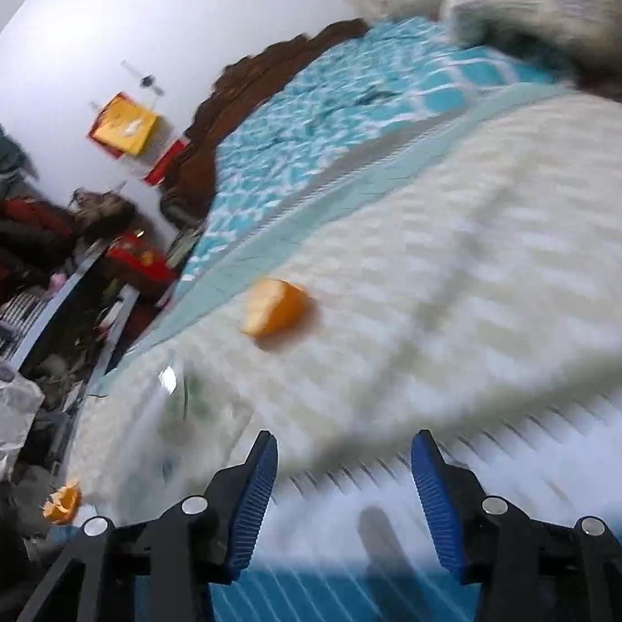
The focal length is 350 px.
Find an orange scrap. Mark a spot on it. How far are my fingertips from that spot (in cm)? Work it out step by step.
Where the fingertips would meet: pixel (344, 455), depth ≈ 12.9 cm
Orange scrap: pixel (274, 308), depth ≈ 27.3 cm
Forward = object depth − fingertip depth = 27.3 − 12.9 = 14.4 cm
Right of the fingertips ≈ -5.5 cm
Down from the fingertips ≈ -7.8 cm
Distance = √(forward² + right² + down²) = √(14.4² + (-5.5)² + (-7.8)²) = 17.3 cm
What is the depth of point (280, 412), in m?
0.23
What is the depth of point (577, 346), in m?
0.12
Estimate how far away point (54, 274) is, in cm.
131.7
